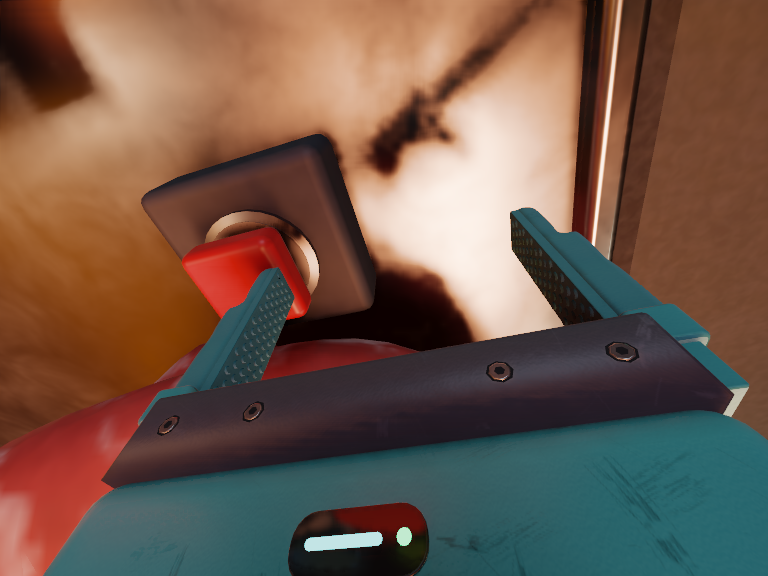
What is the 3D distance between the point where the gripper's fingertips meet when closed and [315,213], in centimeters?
5.3

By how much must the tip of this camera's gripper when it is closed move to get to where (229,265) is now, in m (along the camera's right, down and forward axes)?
(-0.081, 0.003, 0.004)

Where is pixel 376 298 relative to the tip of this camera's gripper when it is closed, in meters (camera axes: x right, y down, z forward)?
(-0.010, 0.023, 0.108)

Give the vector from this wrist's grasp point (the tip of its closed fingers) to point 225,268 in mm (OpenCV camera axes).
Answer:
(-84, 5, 5)

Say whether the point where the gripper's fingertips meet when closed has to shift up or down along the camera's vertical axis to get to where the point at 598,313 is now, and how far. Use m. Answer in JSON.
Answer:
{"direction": "down", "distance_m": 0.021}

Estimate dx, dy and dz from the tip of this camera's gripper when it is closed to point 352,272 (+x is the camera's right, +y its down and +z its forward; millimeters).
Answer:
(-24, 5, 42)

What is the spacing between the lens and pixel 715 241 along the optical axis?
114.5 cm

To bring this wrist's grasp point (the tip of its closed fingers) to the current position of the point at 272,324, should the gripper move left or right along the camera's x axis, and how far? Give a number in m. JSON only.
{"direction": "left", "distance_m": 0.053}

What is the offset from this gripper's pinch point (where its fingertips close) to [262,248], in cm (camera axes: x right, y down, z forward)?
(-6.3, -0.5, -0.1)

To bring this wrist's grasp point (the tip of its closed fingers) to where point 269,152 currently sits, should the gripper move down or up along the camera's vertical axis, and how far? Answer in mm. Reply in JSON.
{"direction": "up", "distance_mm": 58}

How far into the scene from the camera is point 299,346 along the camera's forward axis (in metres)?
0.193

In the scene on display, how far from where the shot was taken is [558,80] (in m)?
0.171

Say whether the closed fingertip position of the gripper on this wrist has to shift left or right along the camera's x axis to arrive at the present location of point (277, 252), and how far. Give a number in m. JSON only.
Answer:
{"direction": "left", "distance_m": 0.057}

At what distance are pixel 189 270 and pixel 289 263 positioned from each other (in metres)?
0.049

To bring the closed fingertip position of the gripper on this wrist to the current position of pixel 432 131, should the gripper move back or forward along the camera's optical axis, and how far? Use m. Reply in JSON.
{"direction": "forward", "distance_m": 0.035}

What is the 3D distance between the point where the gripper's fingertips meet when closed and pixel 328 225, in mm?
47

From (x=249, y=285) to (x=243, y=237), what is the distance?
25 mm

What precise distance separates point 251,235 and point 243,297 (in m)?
0.035

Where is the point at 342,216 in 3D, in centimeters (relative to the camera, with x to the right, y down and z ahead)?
(-2.4, -4.1, 17.9)

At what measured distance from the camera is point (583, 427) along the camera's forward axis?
0.047 meters
